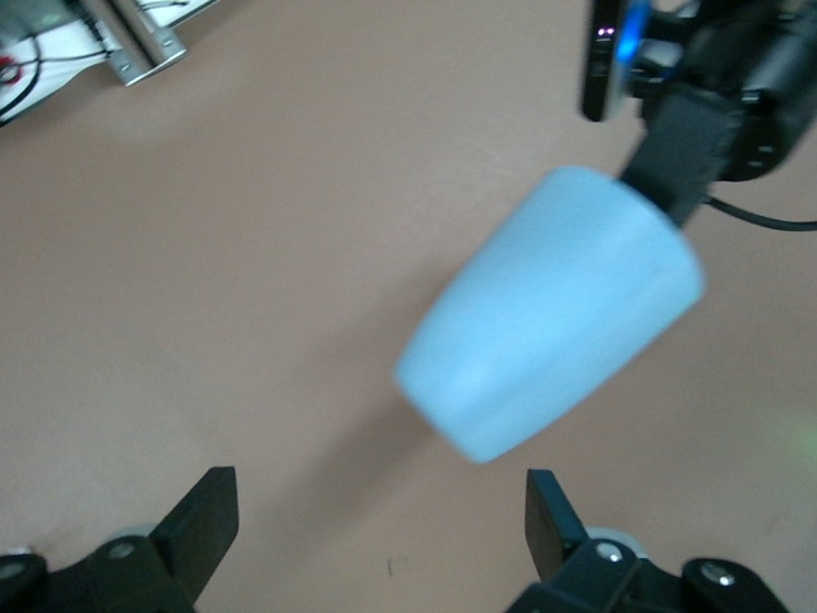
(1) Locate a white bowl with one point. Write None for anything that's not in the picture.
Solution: None
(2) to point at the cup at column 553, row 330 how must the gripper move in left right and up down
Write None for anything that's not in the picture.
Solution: 7.7 centimetres right, 4.7 centimetres up
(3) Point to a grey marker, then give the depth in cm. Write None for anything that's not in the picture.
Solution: None
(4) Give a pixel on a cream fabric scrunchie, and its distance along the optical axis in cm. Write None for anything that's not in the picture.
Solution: None
